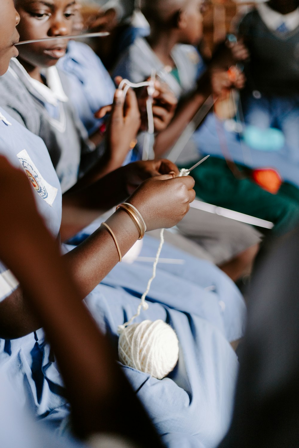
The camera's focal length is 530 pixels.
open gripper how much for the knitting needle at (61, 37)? 0.5 cm
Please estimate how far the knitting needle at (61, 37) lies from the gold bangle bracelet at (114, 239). 35.4 cm
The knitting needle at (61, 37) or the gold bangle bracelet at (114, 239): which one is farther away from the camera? the knitting needle
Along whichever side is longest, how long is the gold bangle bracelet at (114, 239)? 5.7 cm
